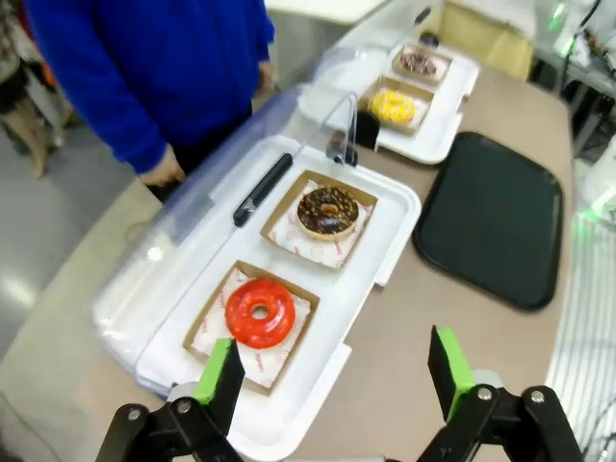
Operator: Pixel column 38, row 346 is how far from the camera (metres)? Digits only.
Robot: 1.351
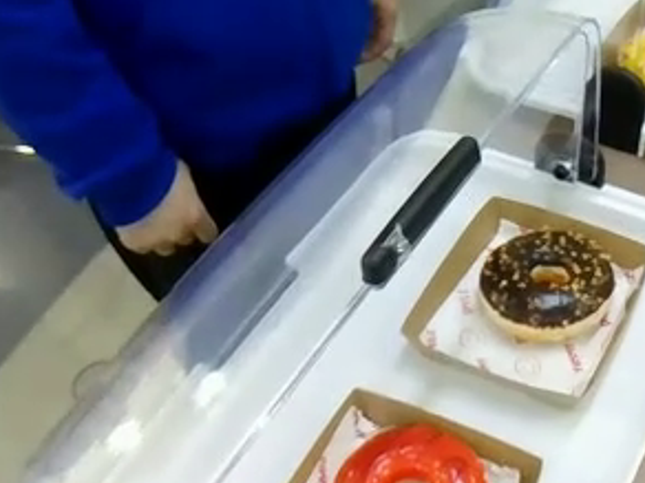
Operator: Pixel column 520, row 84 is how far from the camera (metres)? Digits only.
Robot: 0.427
